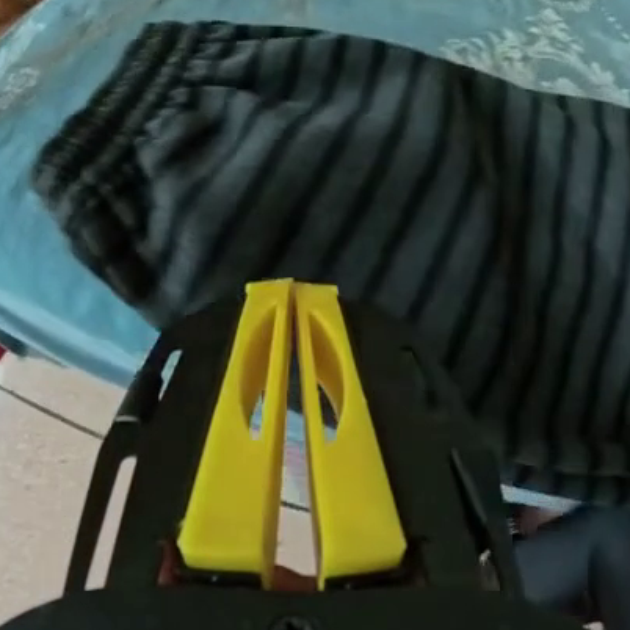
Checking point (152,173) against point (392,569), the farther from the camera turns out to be point (152,173).
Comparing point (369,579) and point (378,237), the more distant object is point (378,237).
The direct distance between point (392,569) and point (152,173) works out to 0.25 m.
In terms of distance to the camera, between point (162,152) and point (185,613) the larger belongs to point (162,152).
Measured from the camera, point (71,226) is 0.24 m away.
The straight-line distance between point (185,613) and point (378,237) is 0.22 m.
